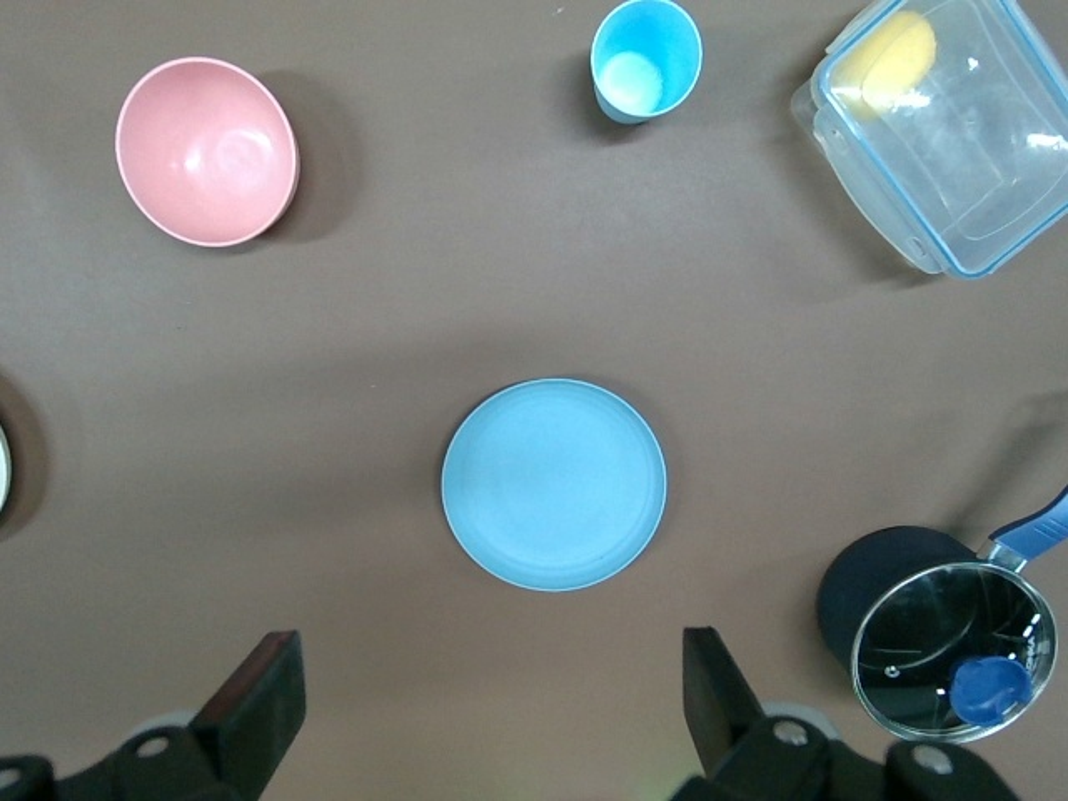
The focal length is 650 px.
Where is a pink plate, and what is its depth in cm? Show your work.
Location: (206, 146)
Endpoints: (146, 212), (267, 90)
Size in the image = √((267 − 146)² + (212 − 90)²) = 172 px
Physical size ≈ 13.7 cm
Distance = focal length × physical size / size in the image = 650 × 13.7 / 172 = 51.8 cm
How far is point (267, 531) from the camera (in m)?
0.609
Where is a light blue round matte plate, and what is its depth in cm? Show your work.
Location: (554, 476)
Endpoints: (443, 484), (664, 484)
Size in the image = 664 − 443 = 221 px
Physical size ≈ 20.1 cm
Distance = focal length × physical size / size in the image = 650 × 20.1 / 221 = 59.1 cm
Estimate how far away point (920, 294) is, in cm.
55.8
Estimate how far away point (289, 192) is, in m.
0.514
